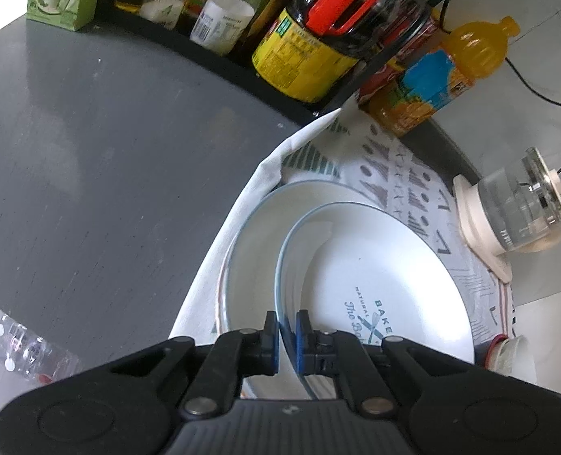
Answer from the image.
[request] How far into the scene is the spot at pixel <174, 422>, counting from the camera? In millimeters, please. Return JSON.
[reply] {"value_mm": 51}
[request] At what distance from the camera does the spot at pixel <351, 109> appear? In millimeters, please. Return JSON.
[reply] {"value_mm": 409}
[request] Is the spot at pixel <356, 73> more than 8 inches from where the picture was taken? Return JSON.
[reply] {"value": true}
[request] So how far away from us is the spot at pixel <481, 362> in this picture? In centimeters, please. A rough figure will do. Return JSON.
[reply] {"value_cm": 24}
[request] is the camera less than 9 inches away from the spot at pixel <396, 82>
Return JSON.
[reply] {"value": false}
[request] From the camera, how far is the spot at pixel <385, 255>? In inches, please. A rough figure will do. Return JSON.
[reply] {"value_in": 9}
